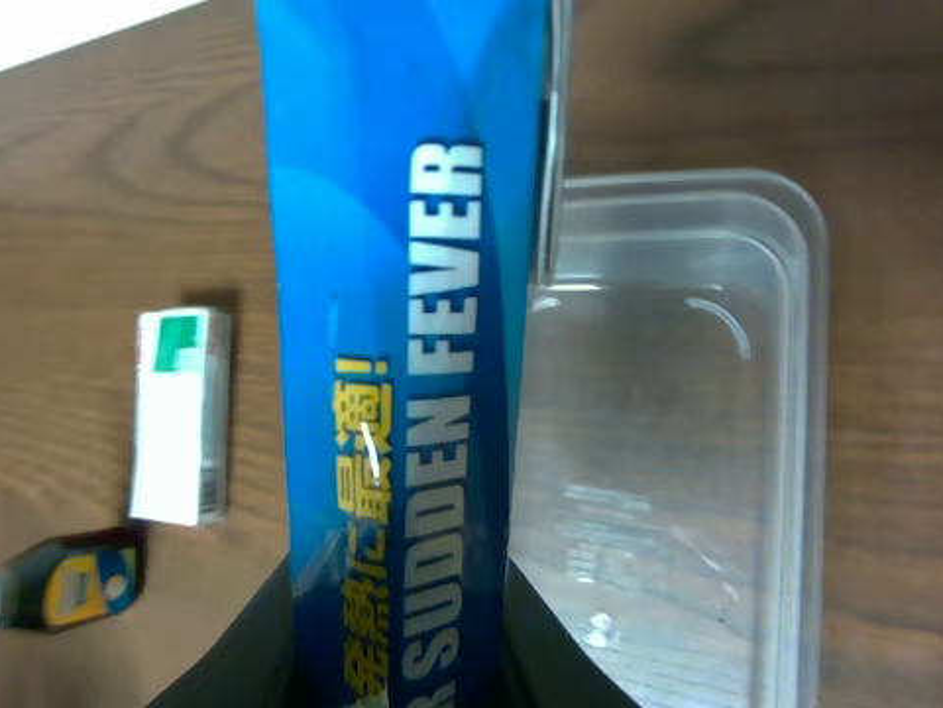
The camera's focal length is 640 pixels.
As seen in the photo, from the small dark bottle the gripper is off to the right.
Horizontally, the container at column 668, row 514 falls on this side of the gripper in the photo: right
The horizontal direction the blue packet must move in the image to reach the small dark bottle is left.
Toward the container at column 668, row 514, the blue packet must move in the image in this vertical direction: down.
